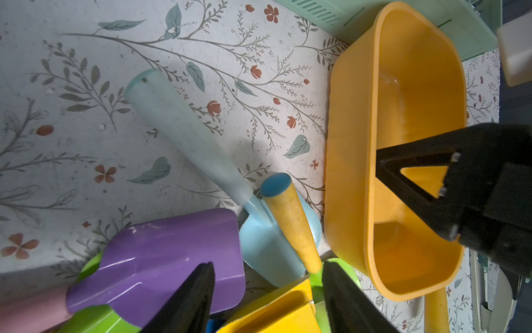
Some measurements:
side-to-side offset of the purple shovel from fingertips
Probably 2.8 in left.
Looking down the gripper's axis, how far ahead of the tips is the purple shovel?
It's 0.7 in.
